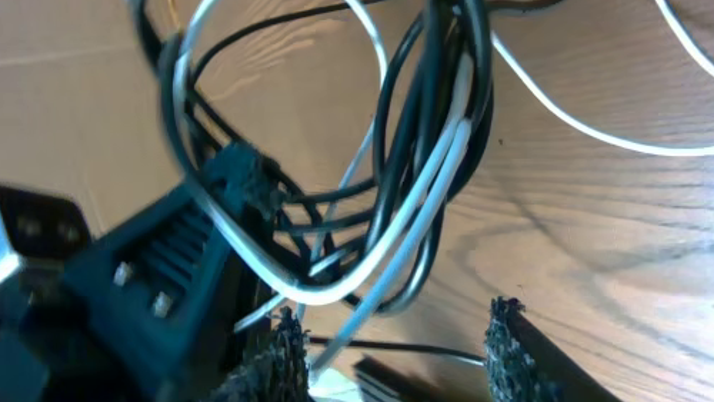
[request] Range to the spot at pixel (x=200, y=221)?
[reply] Roughly 17.3 cm from the viewpoint.
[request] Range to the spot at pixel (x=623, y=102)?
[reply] Roughly 22.9 cm from the viewpoint.
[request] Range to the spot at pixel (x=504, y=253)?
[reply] Roughly 33.7 cm from the viewpoint.
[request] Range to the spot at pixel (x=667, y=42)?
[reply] Roughly 20.3 cm from the viewpoint.
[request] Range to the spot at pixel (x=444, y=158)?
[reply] Roughly 11.7 cm from the viewpoint.
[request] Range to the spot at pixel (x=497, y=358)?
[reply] Roughly 8.3 cm from the viewpoint.
